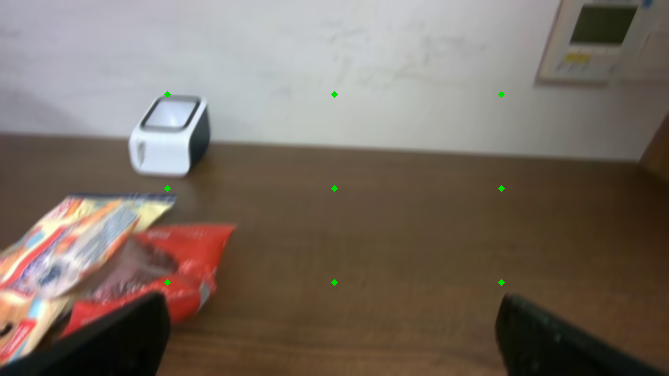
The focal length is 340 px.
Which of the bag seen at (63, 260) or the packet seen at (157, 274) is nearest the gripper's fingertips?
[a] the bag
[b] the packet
b
